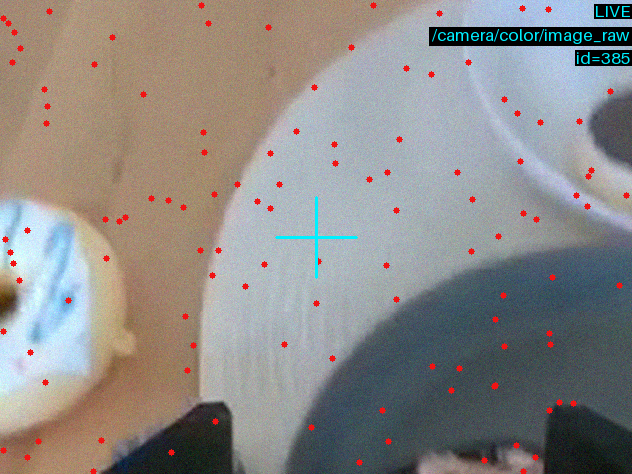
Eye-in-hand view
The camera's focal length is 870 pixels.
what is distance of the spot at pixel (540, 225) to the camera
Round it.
Somewhere near 30 centimeters.

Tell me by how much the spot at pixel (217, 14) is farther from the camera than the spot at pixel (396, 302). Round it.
9 centimeters.

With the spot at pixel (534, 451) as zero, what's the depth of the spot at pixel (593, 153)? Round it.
The spot at pixel (593, 153) is farther by 7 centimeters.

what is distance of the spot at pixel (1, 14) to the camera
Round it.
About 38 centimeters.

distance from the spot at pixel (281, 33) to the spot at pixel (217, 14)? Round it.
About 3 centimeters.

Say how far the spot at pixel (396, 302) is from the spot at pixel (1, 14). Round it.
Looks like 22 centimeters.

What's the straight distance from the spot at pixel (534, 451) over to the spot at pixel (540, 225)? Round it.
That's roughly 10 centimeters.

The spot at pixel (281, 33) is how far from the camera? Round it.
I'd estimate 36 centimeters.

